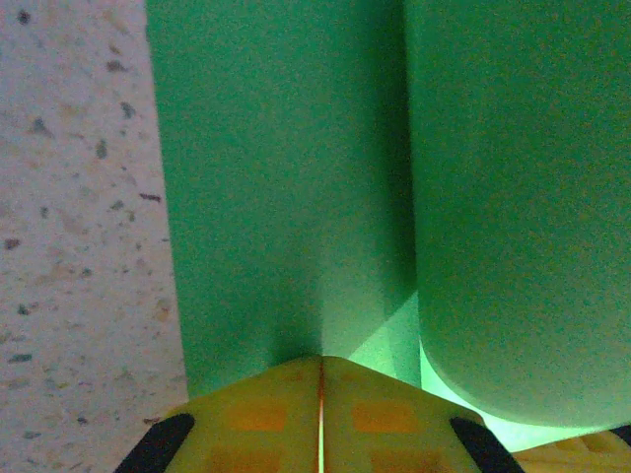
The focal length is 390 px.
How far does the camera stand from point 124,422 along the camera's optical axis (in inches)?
2.76

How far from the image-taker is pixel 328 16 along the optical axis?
0.065 metres

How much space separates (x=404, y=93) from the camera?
0.079 m

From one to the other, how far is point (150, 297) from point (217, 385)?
0.086 feet

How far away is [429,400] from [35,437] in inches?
2.63

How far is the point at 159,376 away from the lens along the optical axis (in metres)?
0.071

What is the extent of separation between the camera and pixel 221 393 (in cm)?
7.1

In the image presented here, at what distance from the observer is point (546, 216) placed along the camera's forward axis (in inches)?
2.56

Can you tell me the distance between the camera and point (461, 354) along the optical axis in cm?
8.7

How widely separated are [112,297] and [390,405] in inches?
2.01

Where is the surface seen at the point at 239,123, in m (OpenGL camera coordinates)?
(-0.013, 0.018, -0.063)

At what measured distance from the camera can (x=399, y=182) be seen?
0.087 meters

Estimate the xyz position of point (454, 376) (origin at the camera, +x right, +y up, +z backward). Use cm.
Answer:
(3.3, -3.4, -9.2)

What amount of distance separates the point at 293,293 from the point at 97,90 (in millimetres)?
50

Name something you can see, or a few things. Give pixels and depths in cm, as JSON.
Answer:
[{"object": "paper", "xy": [276, 197], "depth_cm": 7.1}]

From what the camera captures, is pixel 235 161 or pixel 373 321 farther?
pixel 373 321

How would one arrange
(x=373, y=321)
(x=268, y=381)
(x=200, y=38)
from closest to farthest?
1. (x=200, y=38)
2. (x=268, y=381)
3. (x=373, y=321)
